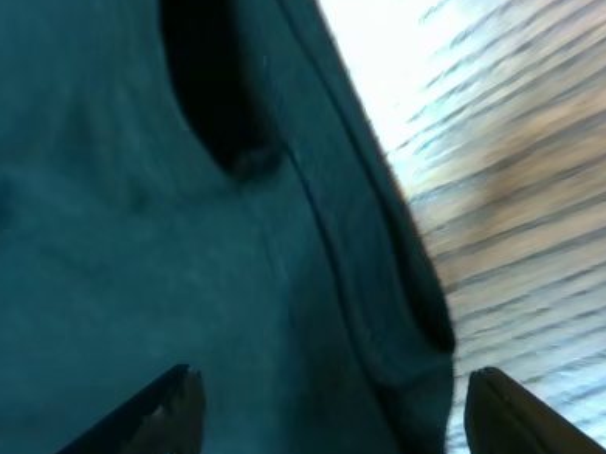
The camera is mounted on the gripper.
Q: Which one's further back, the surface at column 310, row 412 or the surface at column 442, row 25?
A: The surface at column 310, row 412
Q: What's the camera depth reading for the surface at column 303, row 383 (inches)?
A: 6.2 inches
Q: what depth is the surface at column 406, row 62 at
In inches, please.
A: 5.0 inches
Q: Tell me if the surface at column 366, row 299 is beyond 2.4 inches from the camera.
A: Yes
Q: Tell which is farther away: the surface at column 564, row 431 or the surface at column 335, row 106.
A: The surface at column 335, row 106
